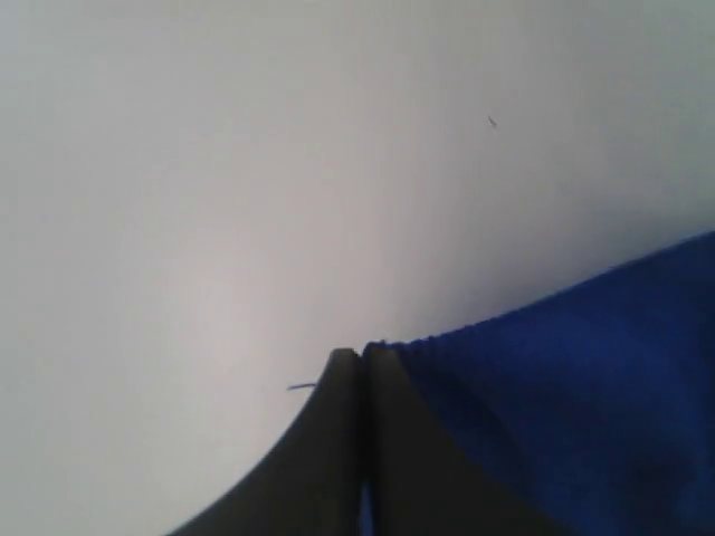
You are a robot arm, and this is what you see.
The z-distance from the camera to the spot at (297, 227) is 26.5 centimetres.
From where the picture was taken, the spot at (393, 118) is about 26.7 centimetres away.
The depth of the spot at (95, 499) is 25.8 centimetres.
